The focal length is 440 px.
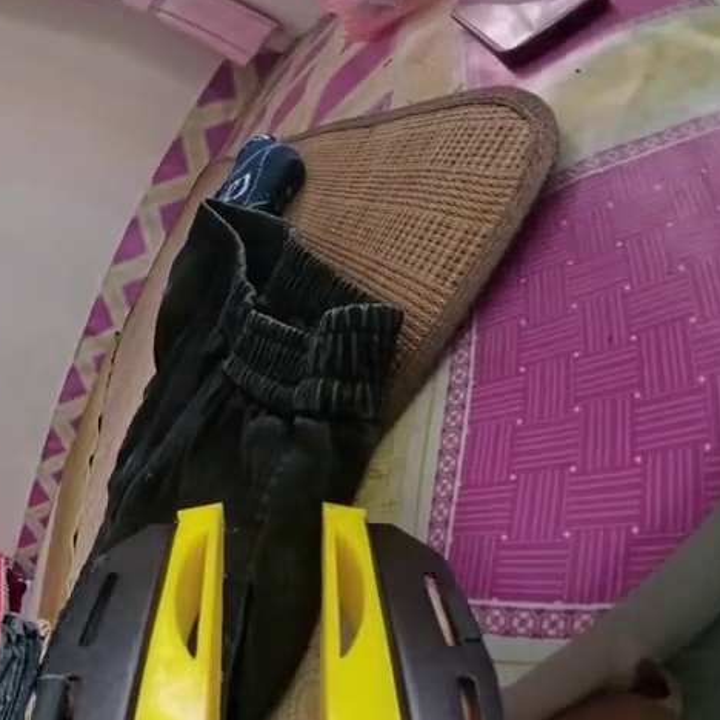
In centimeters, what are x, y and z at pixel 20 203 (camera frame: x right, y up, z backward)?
(-143.3, 83.2, -160.9)

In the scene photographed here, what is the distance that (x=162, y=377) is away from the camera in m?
0.505

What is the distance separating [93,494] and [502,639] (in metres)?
1.053

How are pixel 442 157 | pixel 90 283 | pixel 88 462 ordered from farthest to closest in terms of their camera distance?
pixel 90 283, pixel 88 462, pixel 442 157

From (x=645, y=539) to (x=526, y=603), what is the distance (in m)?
0.042

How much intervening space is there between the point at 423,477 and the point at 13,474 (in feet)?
9.195

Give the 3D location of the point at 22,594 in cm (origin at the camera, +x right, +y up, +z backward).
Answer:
(-232.5, -145.7, -210.6)

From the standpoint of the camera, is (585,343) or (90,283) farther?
(90,283)

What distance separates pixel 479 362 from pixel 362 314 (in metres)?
0.055

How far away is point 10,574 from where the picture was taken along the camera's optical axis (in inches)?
83.54

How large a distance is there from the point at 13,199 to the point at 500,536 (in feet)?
7.482

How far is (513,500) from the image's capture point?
14.4 cm

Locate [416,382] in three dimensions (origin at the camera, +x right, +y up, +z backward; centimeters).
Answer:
(2.6, -1.0, -20.4)

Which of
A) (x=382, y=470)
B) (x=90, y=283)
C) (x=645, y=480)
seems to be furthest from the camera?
(x=90, y=283)

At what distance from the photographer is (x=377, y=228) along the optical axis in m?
0.301

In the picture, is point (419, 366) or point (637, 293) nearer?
point (637, 293)

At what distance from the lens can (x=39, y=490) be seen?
210.5 centimetres

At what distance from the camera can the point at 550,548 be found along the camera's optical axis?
12.6cm

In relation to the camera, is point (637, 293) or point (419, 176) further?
point (419, 176)

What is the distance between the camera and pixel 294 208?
47.8 centimetres

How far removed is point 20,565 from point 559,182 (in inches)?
135.98

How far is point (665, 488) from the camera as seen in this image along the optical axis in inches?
4.35

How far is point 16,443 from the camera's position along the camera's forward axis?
1.961 metres
